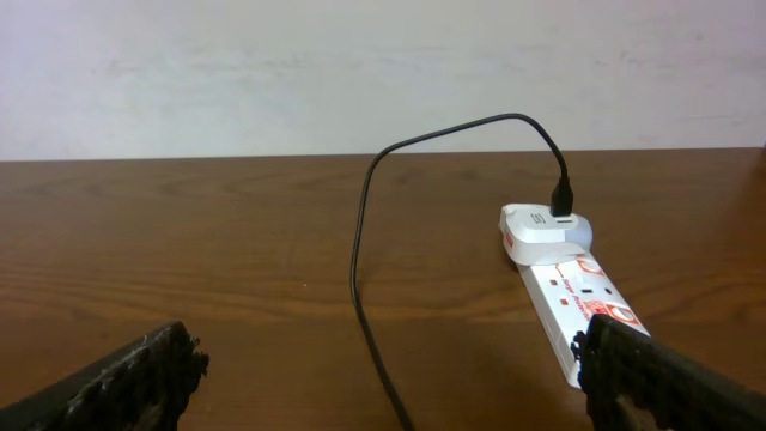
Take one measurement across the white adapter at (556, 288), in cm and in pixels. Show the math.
Real size ≈ 6.5 cm
Edge pixels: (532, 301), (599, 266)
Size in pixels = √((599 − 532)² + (301 − 266)²) = 76 px
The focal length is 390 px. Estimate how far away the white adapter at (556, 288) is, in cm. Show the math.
Distance from the camera = focal length × real size / size in pixels = 390 × 6.5 / 76 = 33.4 cm
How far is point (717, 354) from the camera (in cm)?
27.9
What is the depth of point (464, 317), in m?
0.317
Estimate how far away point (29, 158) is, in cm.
64.3
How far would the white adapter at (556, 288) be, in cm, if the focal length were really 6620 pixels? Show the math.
Distance from the camera = focal length × real size / size in pixels = 6620 × 6.5 / 76 = 566.2 cm
